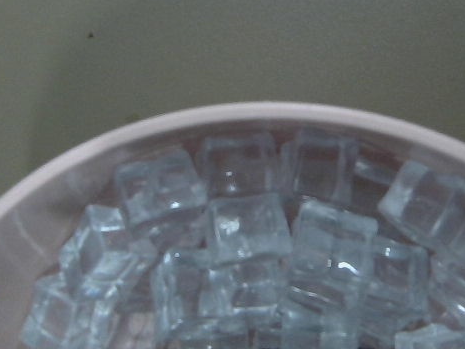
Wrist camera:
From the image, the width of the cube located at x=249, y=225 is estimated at 1 in.
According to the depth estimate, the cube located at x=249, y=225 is 6 in from the camera.
